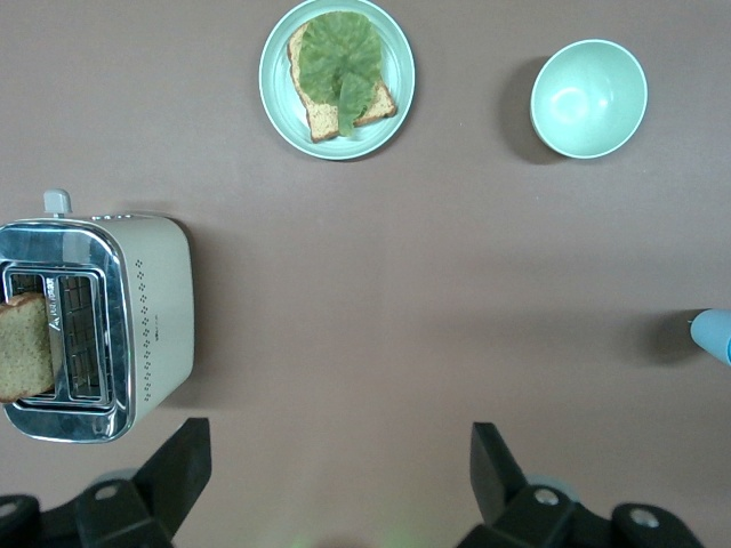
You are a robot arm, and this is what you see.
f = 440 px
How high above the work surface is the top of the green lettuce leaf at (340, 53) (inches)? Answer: 1.6 inches.
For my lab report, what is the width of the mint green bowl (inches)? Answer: 5.3 inches.
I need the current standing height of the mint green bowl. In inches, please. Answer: 2.1 inches.
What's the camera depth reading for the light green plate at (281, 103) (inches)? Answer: 22.7 inches.
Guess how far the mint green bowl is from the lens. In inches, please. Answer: 22.0 inches.
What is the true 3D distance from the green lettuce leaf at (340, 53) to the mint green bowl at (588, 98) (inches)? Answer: 12.6 inches.
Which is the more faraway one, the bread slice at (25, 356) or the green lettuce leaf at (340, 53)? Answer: The green lettuce leaf.
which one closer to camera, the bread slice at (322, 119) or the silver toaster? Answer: The silver toaster.
